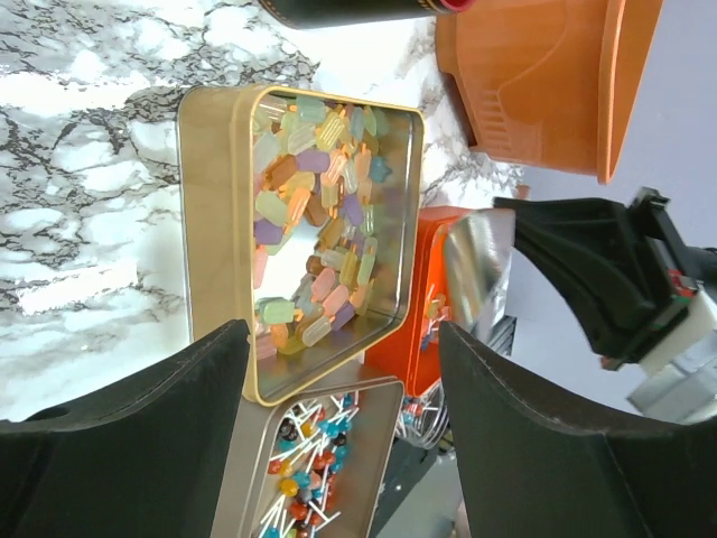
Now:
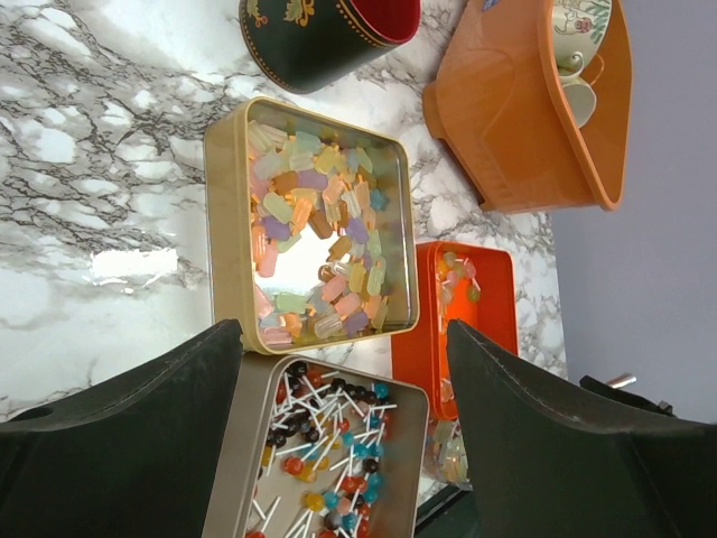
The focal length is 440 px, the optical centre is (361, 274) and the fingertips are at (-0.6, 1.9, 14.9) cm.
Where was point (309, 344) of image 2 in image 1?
[296, 354]
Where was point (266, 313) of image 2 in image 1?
[255, 327]
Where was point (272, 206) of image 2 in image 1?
[266, 208]
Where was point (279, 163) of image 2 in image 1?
[276, 147]
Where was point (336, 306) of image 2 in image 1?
[324, 304]
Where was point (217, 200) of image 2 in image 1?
[197, 201]
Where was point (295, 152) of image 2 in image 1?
[295, 128]
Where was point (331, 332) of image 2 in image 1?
[318, 337]
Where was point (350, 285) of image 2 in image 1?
[340, 277]
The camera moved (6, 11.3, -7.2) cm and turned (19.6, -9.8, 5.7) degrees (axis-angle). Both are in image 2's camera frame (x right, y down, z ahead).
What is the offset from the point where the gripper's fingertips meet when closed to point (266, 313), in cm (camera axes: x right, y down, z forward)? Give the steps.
Match in image 1: (255, 327)
Lens distortion: small
Corrected for the turn = (255, 327) rotated by (-19.6, 9.8, -5.7) degrees = (340, 497)
Shift in y = 497 - 313 = 184 px
Pixels from centre = 497 - 274 = 223 px
Depth = (focal length · move down - pixels from centre · move ahead) / shift = (440 · 11.3 - 223 · (-7.2)) / 184 = (4972 - (-1605.6)) / 184 = 6577.6 / 184 = 35.7 cm
Right of the camera = (x - centre x) · depth / focal length = (266 - 361) · 35.7 / 440 = -7.7 cm
Down from the camera = (y - centre y) · depth / focal length = (313 - 274) · 35.7 / 440 = 3.2 cm
From the fingertips = (right, down, depth) - fingertips = (-7.7, 3.2, 35.7) - (-0.6, 1.9, 14.9) = (-7.1, 1.3, 20.8) cm
Between the fingers? no
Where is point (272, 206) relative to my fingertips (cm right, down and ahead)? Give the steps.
Match in image 1: (266, 208)
Lens distortion: small
Corrected for the turn = (266, 208) rotated by (-19.6, 9.8, -5.7) degrees = (344, 366)
Shift in y = 366 - 206 = 160 px
Pixels from centre = 366 - 274 = 92 px
Depth = (focal length · move down - pixels from centre · move ahead) / shift = (440 · 11.3 - 92 · (-7.2)) / 160 = (4972 - (-662.4)) / 160 = 5634.4 / 160 = 35.2 cm
Right of the camera = (x - centre x) · depth / focal length = (272 - 361) · 35.2 / 440 = -7.1 cm
Down from the camera = (y - centre y) · depth / focal length = (206 - 274) · 35.2 / 440 = -5.4 cm
From the fingertips = (right, down, depth) - fingertips = (-7.1, -5.4, 35.2) - (-0.6, 1.9, 14.9) = (-6.5, -7.3, 20.3) cm
Between the fingers? no
